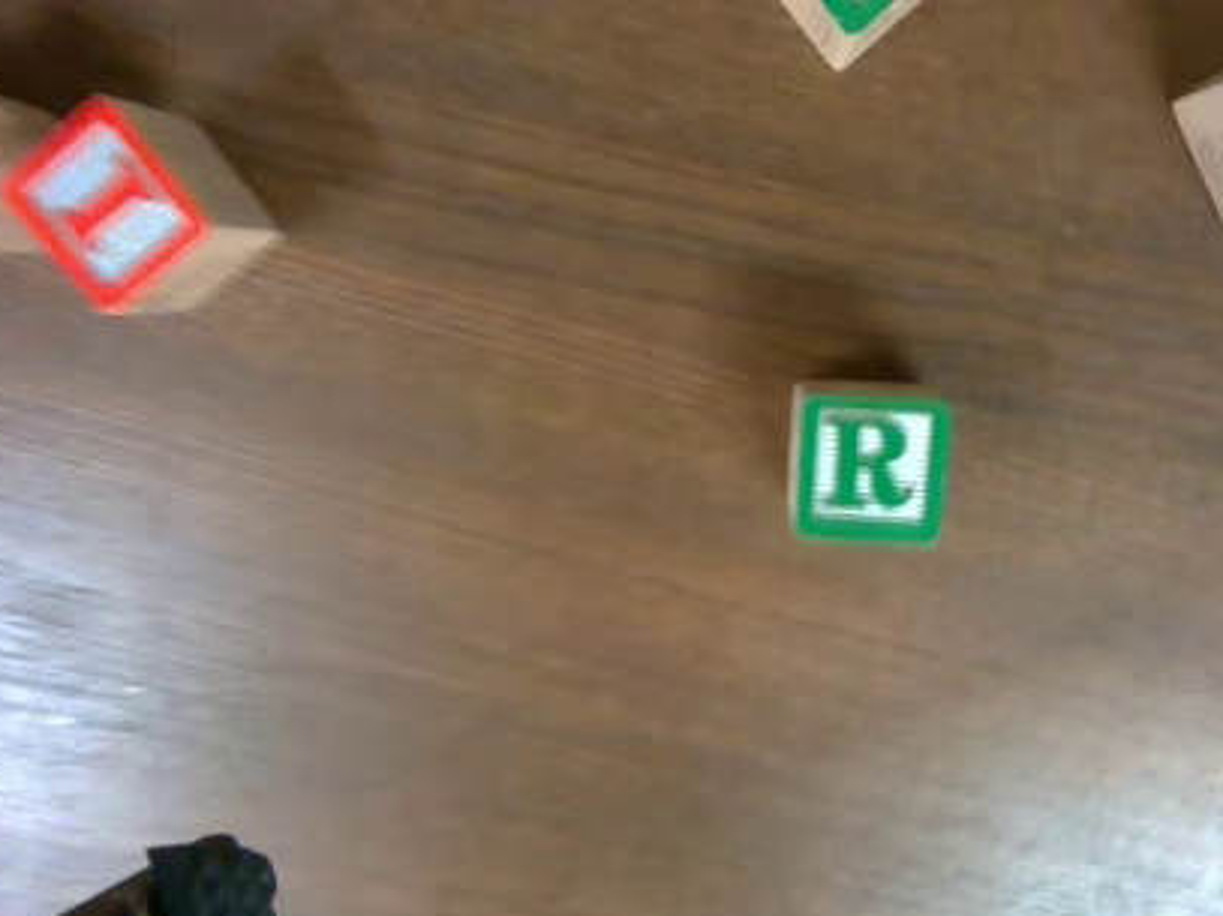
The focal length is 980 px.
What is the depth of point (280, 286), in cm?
21.9
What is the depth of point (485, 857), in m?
0.258
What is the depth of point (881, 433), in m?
0.196
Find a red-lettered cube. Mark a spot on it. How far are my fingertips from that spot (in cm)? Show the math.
Where the fingertips would meet: at (740, 888), depth ≈ 9.5 cm
Red-lettered cube: at (130, 196), depth ≈ 18.6 cm
Ahead = object depth - fingertip depth = 18.6 - 9.5 = 9.1 cm
Right of the fingertips ≈ -11.8 cm
Down from the fingertips ≈ -10.0 cm
Total distance = sqrt(ahead^2 + right^2 + down^2) = sqrt(9.1^2 + (-11.8)^2 + (-10.0)^2) = 17.9 cm
